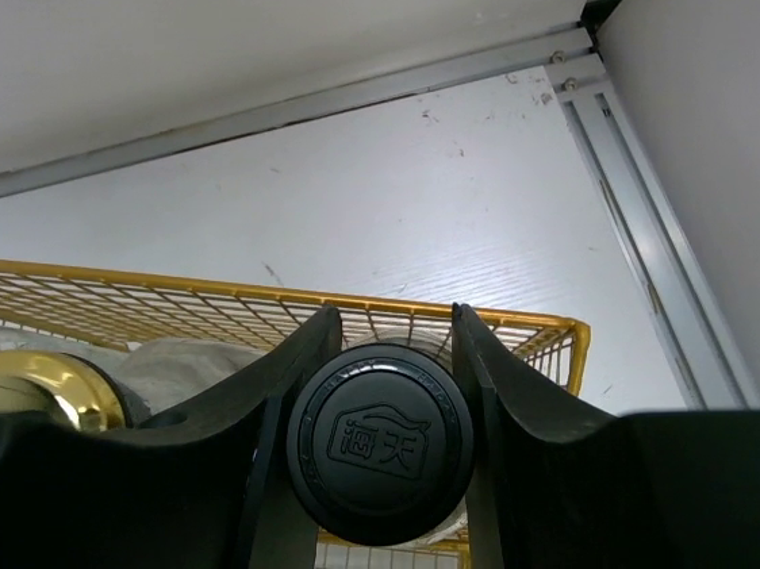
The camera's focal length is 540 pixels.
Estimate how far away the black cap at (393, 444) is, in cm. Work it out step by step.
True span ≈ 3.2 cm
Edges: (287, 444), (472, 444)
Span in the image = 472 − 287 = 185 px
Distance from the camera = focal length × true span ÷ span in the image = 540 × 3.2 ÷ 185 = 9.3 cm
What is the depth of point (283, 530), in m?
0.09
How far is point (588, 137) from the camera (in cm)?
45.7
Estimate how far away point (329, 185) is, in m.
0.42
